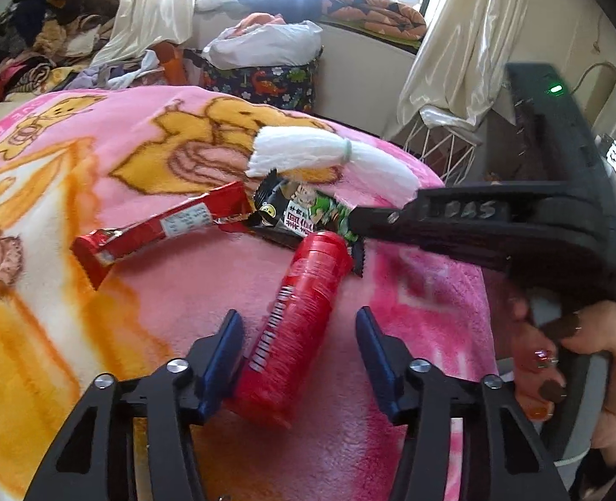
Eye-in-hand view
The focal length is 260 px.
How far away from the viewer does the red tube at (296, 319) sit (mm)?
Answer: Around 99 mm.
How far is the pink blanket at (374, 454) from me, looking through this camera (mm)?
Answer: Around 86 mm.
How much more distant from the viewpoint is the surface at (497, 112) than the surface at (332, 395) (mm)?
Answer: Around 798 mm.
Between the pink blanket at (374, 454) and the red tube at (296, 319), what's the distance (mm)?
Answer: Around 72 mm.
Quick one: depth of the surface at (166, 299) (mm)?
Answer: Around 110 mm.
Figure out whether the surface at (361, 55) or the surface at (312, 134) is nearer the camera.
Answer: The surface at (312, 134).
